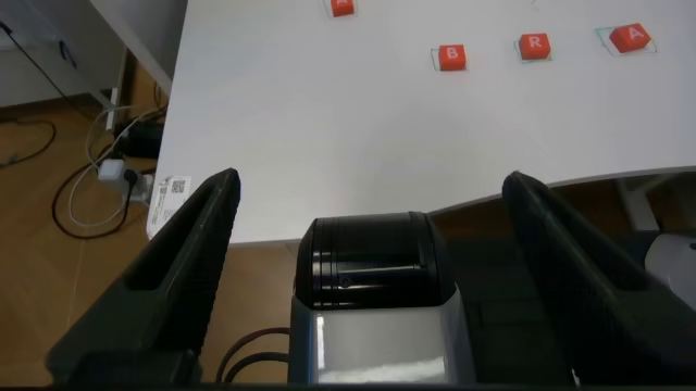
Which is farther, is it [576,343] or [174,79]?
[174,79]

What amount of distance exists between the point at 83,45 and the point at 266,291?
3.417 feet

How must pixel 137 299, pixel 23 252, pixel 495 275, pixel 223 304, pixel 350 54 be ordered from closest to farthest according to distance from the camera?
pixel 137 299 → pixel 495 275 → pixel 350 54 → pixel 223 304 → pixel 23 252

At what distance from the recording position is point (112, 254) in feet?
3.856

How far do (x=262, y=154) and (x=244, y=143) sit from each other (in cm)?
3.0

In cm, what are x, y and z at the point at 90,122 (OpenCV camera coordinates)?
(-101.2, -29.2, 140.4)

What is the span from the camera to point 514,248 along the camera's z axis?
0.346m

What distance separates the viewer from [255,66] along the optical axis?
1.585 ft

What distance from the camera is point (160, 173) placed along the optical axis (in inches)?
16.79

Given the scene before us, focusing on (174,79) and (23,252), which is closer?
(174,79)

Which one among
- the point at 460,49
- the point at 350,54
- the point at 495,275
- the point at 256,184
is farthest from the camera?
the point at 350,54

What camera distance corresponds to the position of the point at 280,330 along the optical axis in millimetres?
1027

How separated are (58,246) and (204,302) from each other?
1.466 metres

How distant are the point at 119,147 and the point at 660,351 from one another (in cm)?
151.1

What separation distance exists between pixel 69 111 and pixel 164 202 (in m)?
1.429

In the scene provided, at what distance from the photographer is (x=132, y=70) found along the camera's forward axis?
1427 mm

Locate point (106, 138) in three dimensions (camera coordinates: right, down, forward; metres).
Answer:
(-0.920, -0.218, 1.361)

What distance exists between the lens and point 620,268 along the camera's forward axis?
0.266 ft

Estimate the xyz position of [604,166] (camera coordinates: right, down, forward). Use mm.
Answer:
(289, -30, 382)

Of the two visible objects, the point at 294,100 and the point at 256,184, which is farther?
the point at 294,100

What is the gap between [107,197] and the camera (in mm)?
1269

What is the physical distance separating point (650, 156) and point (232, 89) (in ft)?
1.656

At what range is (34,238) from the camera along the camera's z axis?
1.226 metres
